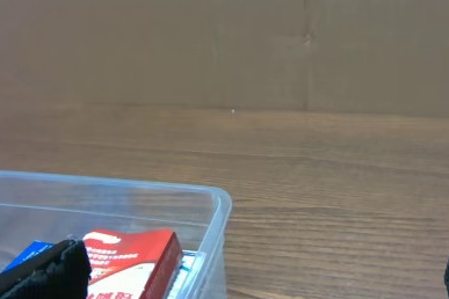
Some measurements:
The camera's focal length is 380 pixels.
[request] Estimate how much forward motion is left before the fingertips draw even with the container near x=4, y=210. Answer in inches. No need to be exact.
[reply] 8 inches
[request] So is the container left of the fingers, or right of them?
[reply] left
